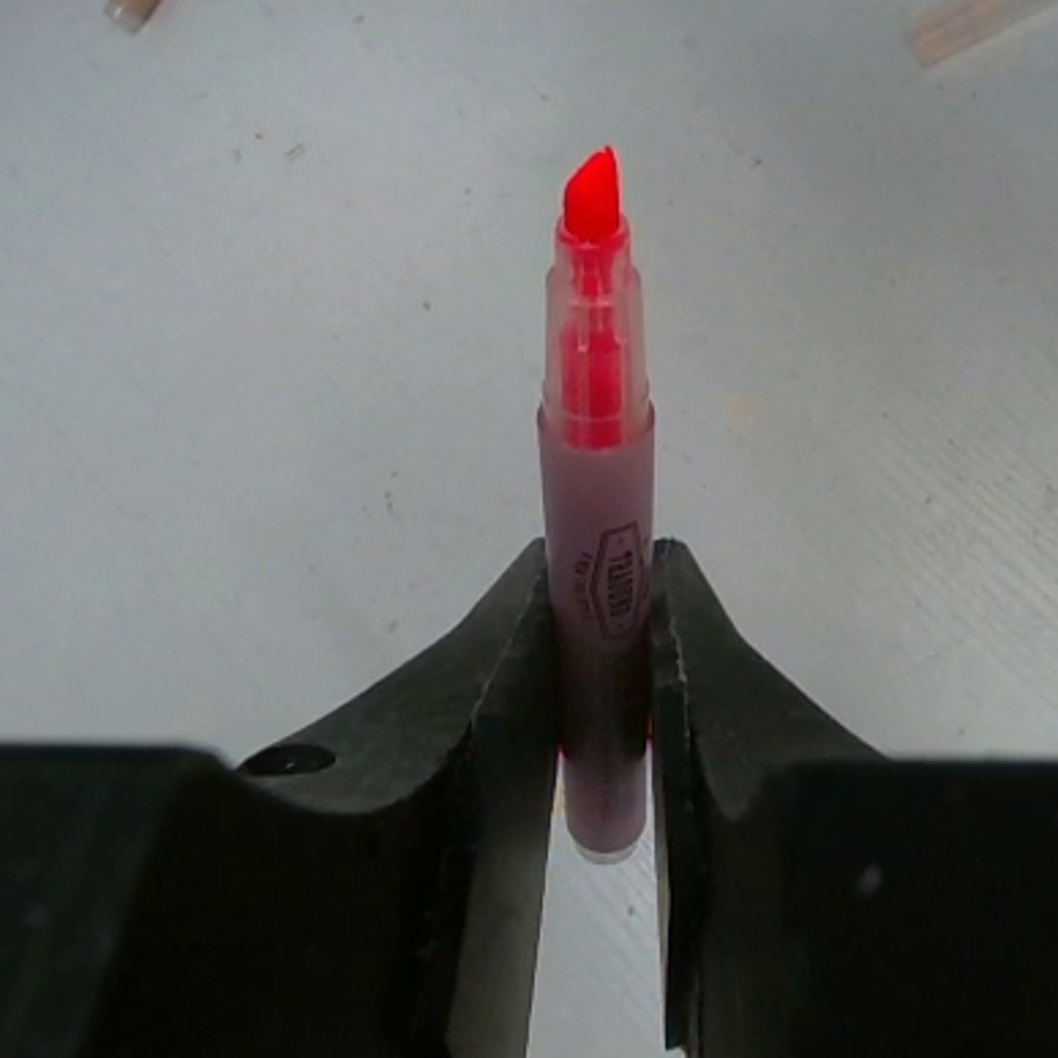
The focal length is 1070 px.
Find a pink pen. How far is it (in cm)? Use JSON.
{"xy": [595, 415], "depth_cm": 9.6}
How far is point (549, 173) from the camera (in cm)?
30.0
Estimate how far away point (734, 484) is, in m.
0.275
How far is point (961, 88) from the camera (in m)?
0.280
